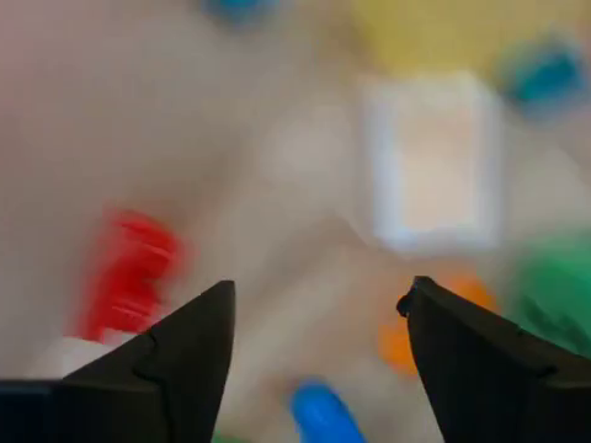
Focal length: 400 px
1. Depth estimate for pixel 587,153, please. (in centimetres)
26.0 cm
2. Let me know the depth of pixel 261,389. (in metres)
0.237 m
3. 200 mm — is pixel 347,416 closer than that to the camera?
no
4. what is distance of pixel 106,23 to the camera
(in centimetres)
19.4 cm
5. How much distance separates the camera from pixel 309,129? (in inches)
8.9 in
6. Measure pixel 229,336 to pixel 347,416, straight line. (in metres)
0.176 m
